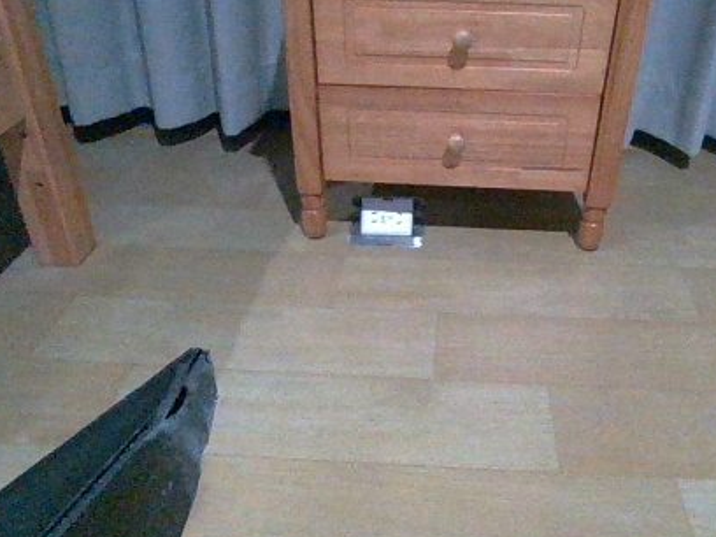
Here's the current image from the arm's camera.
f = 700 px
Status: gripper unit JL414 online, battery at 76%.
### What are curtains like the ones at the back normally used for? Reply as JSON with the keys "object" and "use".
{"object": "curtains", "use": "covering a window to block light and give privacy"}

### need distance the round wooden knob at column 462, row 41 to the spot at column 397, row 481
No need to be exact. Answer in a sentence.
The distance is about 0.52 m.

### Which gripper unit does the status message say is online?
JL414

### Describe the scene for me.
A wooden piece of furniture with drawers and round knobs stands on a light wood-look floor in front of grey-blue curtains. A small object with a white face sits on the floor by its lower edge, and a wooden leg of other furniture is at the left. A dark, pointed gripper finger reaches in from the lower left corner.

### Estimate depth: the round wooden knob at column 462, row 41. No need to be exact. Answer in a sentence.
The depth is 0.84 m.

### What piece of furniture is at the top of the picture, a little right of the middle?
A wooden chest of drawers

